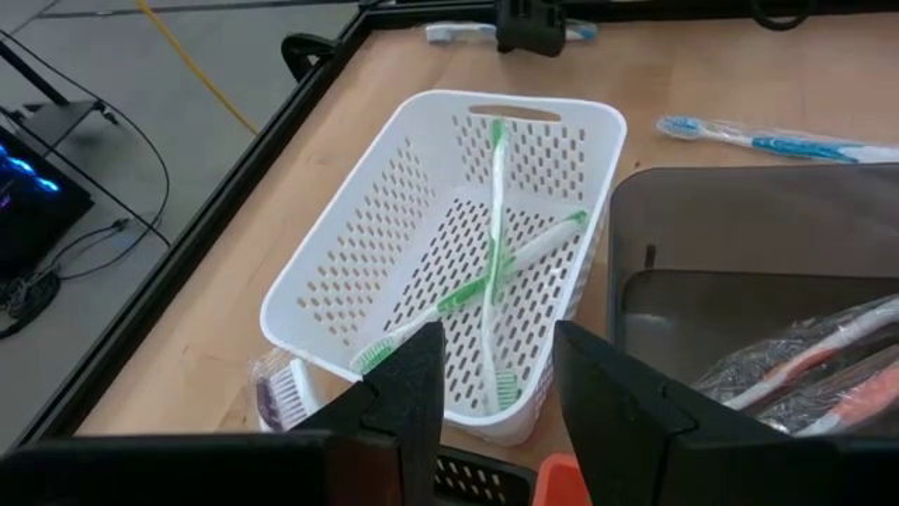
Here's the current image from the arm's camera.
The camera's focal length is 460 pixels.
how far left right up down to get on the toothbrush at pixel (x=794, y=145)
(A) 219 mm to the left, then 23 mm down (B) 219 mm to the right, then 23 mm down (C) 219 mm to the right, then 23 mm up (D) 219 mm to the left, then 23 mm up
Answer: C
The white basket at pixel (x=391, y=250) within 100 mm of the fingers' ends?
(A) Yes (B) No
Answer: B
depth of the toothbrush at pixel (x=794, y=145)
(A) 142 mm (B) 643 mm (C) 303 mm (D) 67 mm
Answer: C
